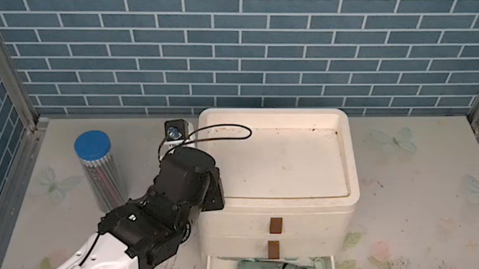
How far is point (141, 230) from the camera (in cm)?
55.7
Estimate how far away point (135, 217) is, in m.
0.570
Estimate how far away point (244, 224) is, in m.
0.796
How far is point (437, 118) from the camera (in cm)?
126.0
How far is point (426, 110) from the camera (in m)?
1.274
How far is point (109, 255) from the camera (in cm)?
52.3
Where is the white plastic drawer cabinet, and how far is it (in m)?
(289, 175), 0.814 m
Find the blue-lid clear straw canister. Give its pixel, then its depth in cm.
(93, 146), 90.3 cm
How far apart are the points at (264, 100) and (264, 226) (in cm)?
51.6
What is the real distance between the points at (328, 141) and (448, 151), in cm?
48.4
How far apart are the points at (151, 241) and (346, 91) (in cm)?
81.4
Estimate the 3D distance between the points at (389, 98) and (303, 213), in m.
0.604
